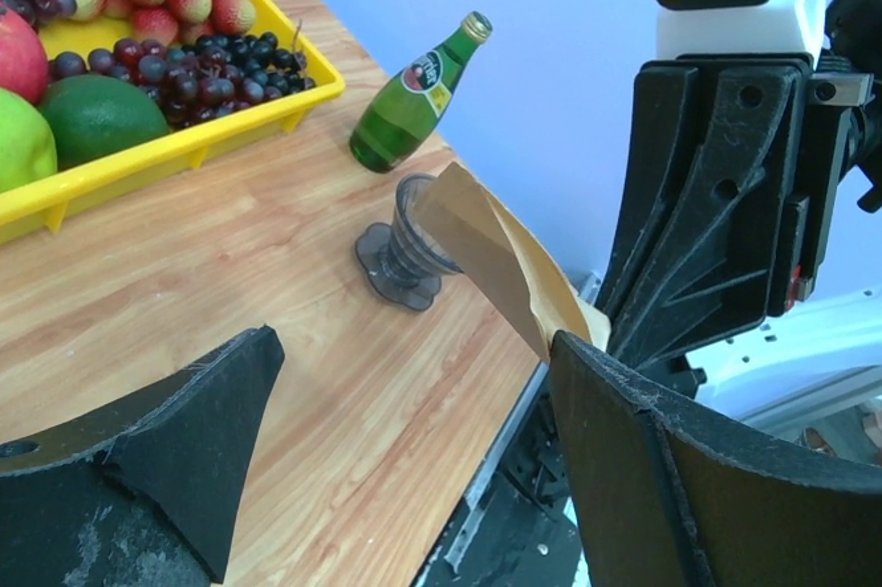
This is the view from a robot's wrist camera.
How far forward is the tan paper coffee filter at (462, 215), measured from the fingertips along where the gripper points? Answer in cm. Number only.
6.3
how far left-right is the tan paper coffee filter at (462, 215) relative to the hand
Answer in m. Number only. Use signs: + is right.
0.019
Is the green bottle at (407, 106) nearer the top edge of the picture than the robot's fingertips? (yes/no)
Yes.
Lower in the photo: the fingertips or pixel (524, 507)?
Pixel (524, 507).
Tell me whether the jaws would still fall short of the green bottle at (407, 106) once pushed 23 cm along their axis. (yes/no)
Yes.
